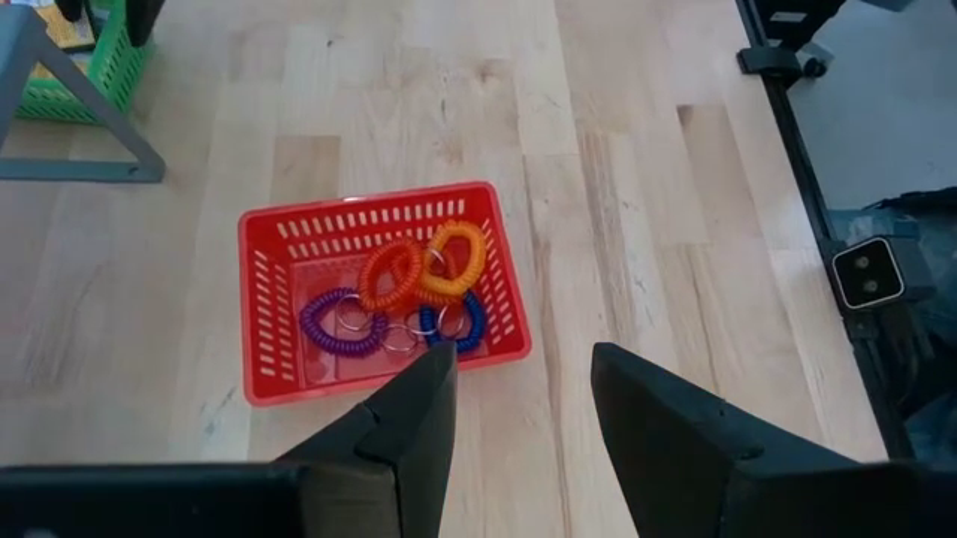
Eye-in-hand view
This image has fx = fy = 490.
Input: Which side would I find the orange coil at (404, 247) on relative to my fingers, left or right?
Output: left
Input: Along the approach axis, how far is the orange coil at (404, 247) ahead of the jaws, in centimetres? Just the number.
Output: 21.2
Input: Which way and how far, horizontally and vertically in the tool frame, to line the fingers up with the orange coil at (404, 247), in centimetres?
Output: 6.3 left and 3.8 down
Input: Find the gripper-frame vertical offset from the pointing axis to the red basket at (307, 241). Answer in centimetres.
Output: 3.1 down
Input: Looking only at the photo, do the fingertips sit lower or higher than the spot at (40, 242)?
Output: lower
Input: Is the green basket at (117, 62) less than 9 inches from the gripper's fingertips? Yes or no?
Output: no
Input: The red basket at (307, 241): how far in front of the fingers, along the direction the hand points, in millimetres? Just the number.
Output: 203
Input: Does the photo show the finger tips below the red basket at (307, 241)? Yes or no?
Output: yes
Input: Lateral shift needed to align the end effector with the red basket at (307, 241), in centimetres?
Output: 12.4 left
